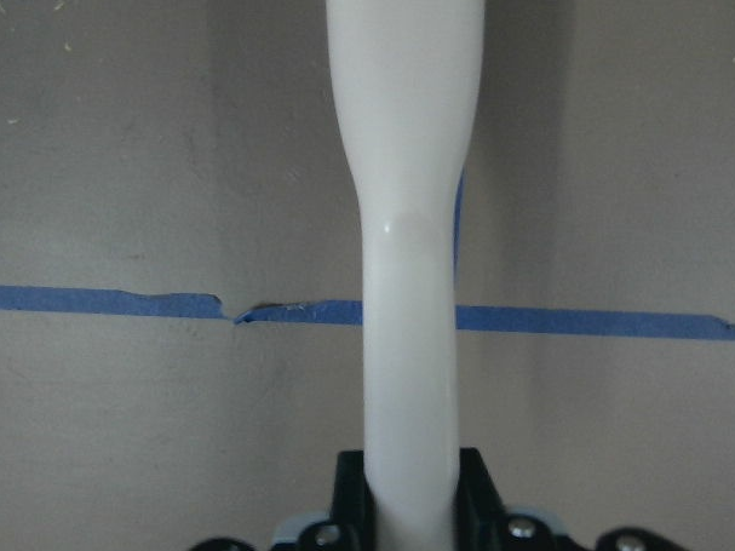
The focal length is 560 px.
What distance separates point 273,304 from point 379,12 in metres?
0.111

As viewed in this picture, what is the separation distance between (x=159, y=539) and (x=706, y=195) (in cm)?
25.9

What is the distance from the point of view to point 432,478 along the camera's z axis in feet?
0.496

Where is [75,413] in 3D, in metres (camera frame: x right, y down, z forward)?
(-0.120, 0.057, 0.229)

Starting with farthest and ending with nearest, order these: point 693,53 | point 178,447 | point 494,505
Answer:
1. point 178,447
2. point 693,53
3. point 494,505

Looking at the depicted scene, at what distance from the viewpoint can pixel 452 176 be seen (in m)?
0.159

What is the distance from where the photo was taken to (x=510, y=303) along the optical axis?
210 millimetres

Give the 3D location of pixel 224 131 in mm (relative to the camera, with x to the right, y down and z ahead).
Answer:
(-50, -51, 198)

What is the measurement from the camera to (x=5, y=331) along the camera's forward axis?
0.221 meters

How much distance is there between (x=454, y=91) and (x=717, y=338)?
5.63 inches

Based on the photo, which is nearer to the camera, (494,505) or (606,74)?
(494,505)

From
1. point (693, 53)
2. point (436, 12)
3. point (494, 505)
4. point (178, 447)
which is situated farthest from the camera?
point (178, 447)

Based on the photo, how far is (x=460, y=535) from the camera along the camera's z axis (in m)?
0.149

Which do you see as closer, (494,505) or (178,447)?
(494,505)

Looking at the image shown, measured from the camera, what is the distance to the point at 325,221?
8.07 inches

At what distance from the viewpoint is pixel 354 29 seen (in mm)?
151

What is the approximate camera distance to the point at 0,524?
245mm

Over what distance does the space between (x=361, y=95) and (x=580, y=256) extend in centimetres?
10.4

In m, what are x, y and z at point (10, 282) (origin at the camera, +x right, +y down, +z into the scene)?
(-0.138, 0.003, 0.215)

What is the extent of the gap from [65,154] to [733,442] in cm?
27.8

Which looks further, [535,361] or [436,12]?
[535,361]

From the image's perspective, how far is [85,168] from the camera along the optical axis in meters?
0.203

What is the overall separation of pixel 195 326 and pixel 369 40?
126 mm
